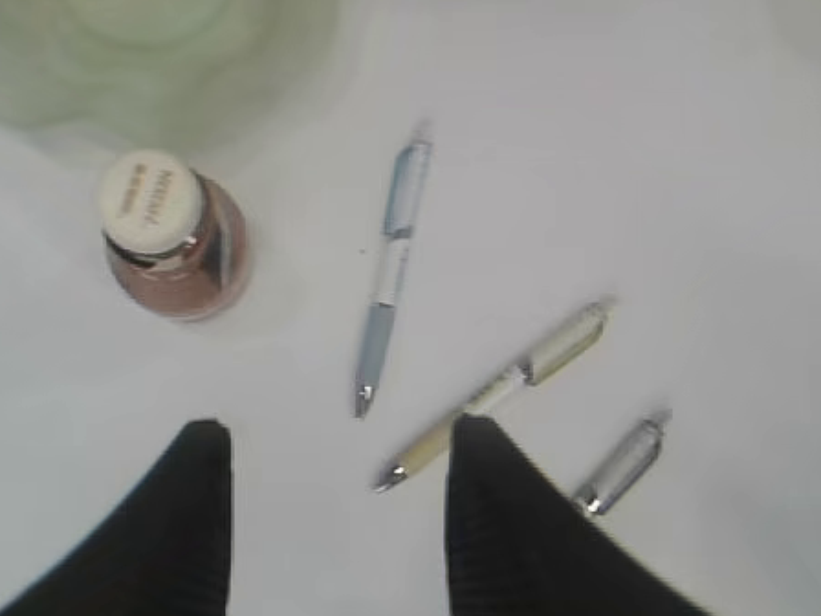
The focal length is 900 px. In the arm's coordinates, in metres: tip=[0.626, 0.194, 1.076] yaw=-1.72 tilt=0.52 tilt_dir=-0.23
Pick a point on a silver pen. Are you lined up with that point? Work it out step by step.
Silver pen: at (413, 162)
Where the gripper would land: (298, 412)
Offset right in the image ~ 0.055 m
Offset up in the image ~ 0.121 m
Image right, in the arm's axes = (cos(yaw), sin(yaw)) = (cos(-1.72), sin(-1.72)) = (-0.149, -0.989)
Image up, in the arm's axes = (-sin(yaw), cos(yaw)) = (0.989, -0.149)
Move = offset right * image right + offset up * image up = 0.055 * (-0.149, -0.989) + 0.121 * (0.989, -0.149) = (0.111, -0.072) m
Target = tip + move = (0.626, 0.194) + (0.111, -0.072) = (0.737, 0.122) m
Distance to move = sqrt(0.111**2 + (-0.072)**2) = 0.132 m
Lined up (within 0.02 m)? 0.132 >= 0.02, so no
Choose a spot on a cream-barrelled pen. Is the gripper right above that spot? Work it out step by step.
Cream-barrelled pen: at (580, 332)
Where the gripper would land: (298, 412)
Offset right in the image ~ 0.135 m
Offset up in the image ~ 0.039 m
Image right, in the arm's axes = (cos(yaw), sin(yaw)) = (cos(-1.72), sin(-1.72)) = (-0.149, -0.989)
Image up, in the arm's axes = (-sin(yaw), cos(yaw)) = (0.989, -0.149)
Move = offset right * image right + offset up * image up = 0.135 * (-0.149, -0.989) + 0.039 * (0.989, -0.149) = (0.018, -0.139) m
Target = tip + move = (0.626, 0.194) + (0.018, -0.139) = (0.644, 0.055) m
Distance to move = sqrt(0.018**2 + (-0.139)**2) = 0.140 m
Lined up (within 0.02 m)? 0.140 >= 0.02, so no
